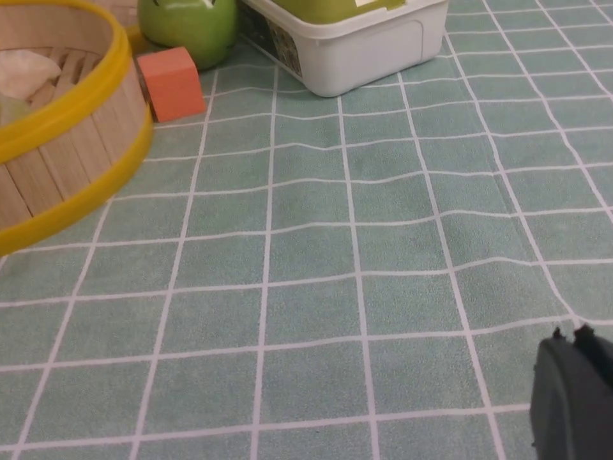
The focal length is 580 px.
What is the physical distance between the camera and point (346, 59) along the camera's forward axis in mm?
402

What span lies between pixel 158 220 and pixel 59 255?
5.5cm

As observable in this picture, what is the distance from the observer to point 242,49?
49.2 cm

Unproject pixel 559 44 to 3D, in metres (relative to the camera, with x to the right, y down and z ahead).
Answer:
(0.203, -0.149, 0.458)

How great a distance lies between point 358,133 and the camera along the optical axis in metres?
0.389

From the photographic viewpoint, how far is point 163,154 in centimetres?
39.3

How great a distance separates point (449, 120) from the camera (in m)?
0.392

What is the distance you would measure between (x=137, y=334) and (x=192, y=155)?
146mm

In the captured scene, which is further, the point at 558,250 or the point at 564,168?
the point at 564,168

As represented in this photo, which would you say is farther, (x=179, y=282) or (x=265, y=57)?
(x=265, y=57)

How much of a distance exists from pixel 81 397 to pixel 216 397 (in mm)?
59

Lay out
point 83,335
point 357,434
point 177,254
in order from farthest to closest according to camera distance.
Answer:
point 177,254 → point 83,335 → point 357,434

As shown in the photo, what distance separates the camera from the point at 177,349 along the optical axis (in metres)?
0.271

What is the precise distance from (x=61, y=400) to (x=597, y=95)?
38.0 cm

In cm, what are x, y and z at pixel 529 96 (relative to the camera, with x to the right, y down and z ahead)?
(15.8, -9.5, 40.6)

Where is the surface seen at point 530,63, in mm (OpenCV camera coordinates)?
(172, -128, 439)

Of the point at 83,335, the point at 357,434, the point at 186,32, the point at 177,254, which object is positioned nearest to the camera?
the point at 357,434

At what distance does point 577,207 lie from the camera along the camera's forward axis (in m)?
0.315

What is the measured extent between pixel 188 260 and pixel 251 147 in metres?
0.105

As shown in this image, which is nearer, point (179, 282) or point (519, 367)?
point (519, 367)

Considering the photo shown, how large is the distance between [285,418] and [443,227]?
13.7 centimetres

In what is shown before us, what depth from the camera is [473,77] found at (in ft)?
1.414

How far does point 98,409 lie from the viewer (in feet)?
0.827
